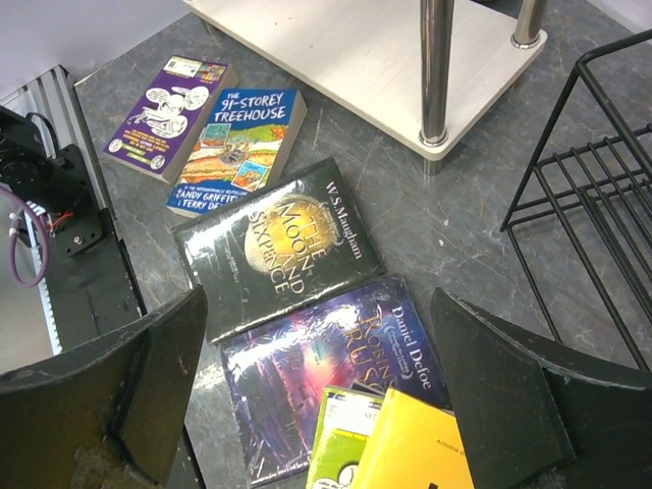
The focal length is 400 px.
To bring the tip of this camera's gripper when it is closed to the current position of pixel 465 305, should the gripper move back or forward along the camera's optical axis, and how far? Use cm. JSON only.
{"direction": "back", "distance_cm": 2.4}

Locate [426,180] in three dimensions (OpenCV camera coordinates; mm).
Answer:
(123, -78, 481)

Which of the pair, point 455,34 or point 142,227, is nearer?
point 455,34

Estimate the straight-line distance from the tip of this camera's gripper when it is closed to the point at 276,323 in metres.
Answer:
0.302

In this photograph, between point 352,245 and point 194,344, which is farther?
point 352,245

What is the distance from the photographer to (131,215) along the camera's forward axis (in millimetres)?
566

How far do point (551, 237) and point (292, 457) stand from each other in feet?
1.152

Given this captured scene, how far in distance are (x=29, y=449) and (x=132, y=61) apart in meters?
0.777

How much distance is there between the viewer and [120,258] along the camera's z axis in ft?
1.771

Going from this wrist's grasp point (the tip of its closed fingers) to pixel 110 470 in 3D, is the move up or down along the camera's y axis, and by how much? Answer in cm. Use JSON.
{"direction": "down", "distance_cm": 2.6}

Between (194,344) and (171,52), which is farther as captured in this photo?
(171,52)

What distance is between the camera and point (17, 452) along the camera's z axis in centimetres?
5.8

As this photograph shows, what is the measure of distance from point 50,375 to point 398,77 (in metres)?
0.470

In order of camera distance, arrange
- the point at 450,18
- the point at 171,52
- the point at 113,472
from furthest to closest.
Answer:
the point at 171,52 → the point at 450,18 → the point at 113,472

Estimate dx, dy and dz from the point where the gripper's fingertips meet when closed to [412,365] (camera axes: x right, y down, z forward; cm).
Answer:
(8.9, 9.7, 24.3)

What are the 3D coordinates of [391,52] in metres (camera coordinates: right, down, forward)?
(0.082, -0.235, 0.482)

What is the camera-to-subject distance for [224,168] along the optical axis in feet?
1.720

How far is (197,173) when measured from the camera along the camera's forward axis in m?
0.533

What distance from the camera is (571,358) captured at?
8.4 centimetres

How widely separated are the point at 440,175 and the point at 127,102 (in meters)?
0.520

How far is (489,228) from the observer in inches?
17.44

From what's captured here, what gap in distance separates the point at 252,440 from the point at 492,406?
1.181ft

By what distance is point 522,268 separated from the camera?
42.0 centimetres

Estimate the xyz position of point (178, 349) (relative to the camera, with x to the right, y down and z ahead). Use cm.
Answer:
(-4.4, 3.2, 12.1)

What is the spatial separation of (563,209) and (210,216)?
1.307 ft

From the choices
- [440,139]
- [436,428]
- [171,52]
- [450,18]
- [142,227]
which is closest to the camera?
[450,18]

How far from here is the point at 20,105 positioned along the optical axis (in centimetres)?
71.6
